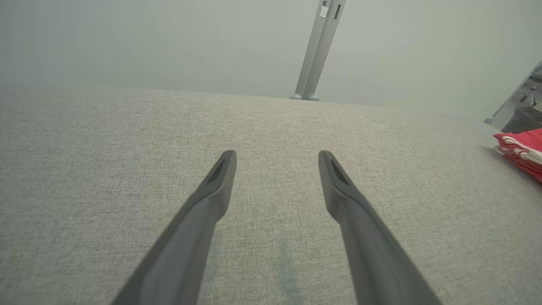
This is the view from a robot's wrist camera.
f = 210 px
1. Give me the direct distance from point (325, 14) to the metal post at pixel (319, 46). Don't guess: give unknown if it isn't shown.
About 0.081 m.
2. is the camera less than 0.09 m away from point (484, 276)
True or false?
False.
